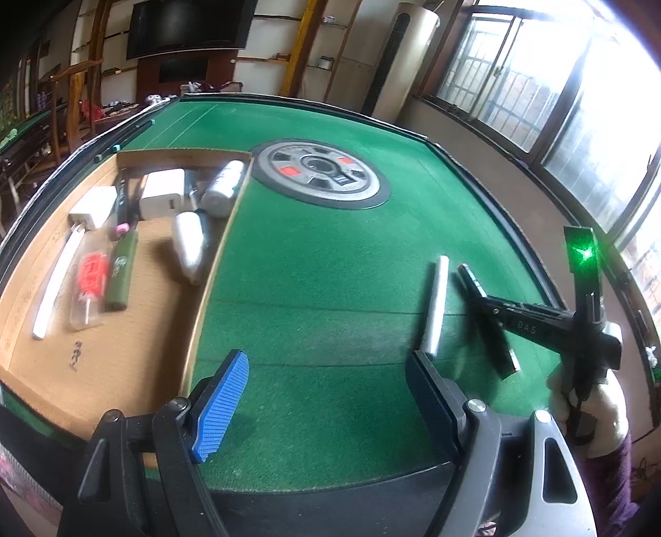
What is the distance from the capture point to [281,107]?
564mm

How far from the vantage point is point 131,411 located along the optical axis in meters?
0.11

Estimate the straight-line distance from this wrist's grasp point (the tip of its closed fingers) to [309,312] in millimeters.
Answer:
67

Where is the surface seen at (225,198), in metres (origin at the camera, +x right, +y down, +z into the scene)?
(-0.093, -0.080, 0.211)

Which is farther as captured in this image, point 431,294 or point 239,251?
point 431,294

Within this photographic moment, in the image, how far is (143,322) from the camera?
145 millimetres

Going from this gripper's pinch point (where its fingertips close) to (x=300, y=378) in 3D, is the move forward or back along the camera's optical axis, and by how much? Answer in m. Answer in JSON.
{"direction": "forward", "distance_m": 0.030}

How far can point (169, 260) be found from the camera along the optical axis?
0.18 meters

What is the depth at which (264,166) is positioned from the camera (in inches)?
12.54

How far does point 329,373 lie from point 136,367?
0.13 meters

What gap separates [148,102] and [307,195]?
8.421 ft

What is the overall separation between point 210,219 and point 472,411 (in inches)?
9.64

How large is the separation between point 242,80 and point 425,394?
2.67 meters

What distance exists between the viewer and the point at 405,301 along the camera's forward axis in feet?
0.75

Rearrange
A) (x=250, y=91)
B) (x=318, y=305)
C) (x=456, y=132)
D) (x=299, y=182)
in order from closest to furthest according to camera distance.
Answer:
(x=318, y=305) < (x=299, y=182) < (x=456, y=132) < (x=250, y=91)

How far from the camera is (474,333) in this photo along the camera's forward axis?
229 mm

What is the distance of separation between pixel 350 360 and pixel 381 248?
13.7 cm

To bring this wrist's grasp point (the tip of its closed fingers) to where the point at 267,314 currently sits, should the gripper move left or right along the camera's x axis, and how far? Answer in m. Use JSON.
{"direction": "left", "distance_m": 0.044}

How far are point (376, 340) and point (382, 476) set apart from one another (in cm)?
10.5

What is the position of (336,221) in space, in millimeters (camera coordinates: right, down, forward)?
(11, -72, 278)

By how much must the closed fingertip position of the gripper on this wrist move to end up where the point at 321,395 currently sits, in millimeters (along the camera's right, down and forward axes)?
(-3, 38, 26)

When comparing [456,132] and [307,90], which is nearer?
[456,132]

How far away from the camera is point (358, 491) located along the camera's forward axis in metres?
0.12

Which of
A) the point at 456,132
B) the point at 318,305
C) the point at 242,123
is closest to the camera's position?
the point at 318,305

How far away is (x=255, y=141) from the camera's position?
1.210 feet

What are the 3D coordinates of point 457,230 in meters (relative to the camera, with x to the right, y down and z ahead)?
(0.206, -0.086, 0.357)
